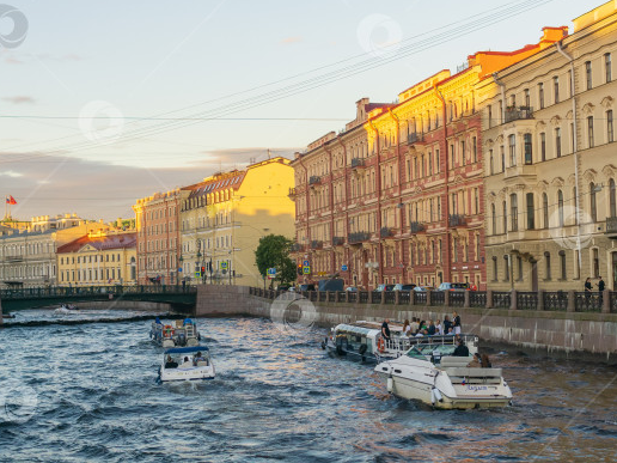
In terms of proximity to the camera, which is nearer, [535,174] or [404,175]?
[535,174]

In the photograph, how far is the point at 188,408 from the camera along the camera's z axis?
2912 centimetres

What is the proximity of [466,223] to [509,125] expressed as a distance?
8817mm

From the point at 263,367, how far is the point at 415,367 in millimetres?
14239

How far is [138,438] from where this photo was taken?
24.3 meters

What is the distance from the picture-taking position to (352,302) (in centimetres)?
6783

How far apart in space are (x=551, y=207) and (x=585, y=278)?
5635 mm

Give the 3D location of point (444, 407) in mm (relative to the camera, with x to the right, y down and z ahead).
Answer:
(3537, 4583, 25872)

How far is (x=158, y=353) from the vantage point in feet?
168

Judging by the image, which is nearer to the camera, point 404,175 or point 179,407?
point 179,407

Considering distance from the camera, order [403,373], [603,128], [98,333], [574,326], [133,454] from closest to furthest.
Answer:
[133,454] → [403,373] → [574,326] → [603,128] → [98,333]

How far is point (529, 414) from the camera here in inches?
988

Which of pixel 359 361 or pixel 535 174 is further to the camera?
pixel 535 174

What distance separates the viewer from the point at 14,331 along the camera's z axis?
7760 centimetres

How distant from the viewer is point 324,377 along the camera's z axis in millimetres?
37098

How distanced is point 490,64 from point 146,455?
4859 cm

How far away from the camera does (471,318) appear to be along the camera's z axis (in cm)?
4805

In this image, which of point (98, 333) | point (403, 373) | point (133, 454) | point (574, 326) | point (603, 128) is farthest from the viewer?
point (98, 333)

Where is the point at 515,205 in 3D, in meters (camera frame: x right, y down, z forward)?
(12.24, -1.55, 58.45)

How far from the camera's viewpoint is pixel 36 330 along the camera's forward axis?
78.7 m

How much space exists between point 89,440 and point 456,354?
10.4 metres

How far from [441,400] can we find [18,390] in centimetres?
1688

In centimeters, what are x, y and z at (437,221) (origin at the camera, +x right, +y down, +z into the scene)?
(900, -67, 6963)
